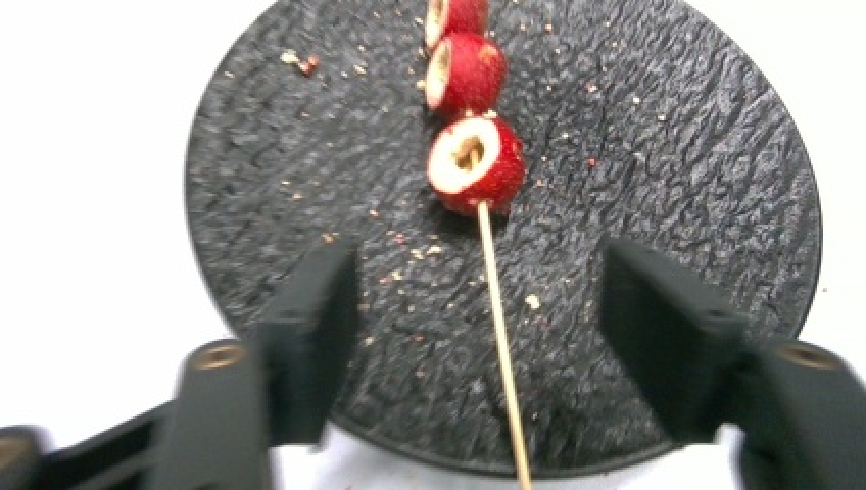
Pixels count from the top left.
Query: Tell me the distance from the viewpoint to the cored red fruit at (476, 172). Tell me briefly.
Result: It's roughly 5.3 inches from the lens.
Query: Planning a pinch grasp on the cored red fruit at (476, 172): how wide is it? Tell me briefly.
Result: Probably around 1.2 inches.
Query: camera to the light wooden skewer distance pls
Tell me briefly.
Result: Approximately 4.3 inches.
